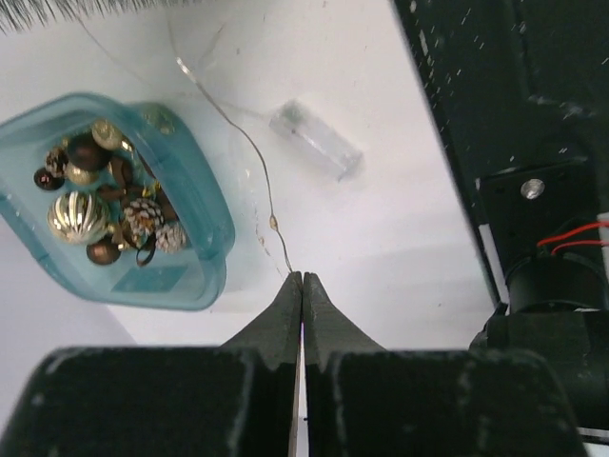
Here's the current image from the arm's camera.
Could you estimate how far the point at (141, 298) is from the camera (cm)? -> 47.9 cm
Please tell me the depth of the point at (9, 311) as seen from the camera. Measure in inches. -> 25.1 in
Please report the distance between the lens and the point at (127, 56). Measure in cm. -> 37.5 cm
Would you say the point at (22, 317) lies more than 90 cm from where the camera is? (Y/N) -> N
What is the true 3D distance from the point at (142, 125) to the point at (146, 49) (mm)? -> 102 mm
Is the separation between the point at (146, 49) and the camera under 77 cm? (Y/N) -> Y
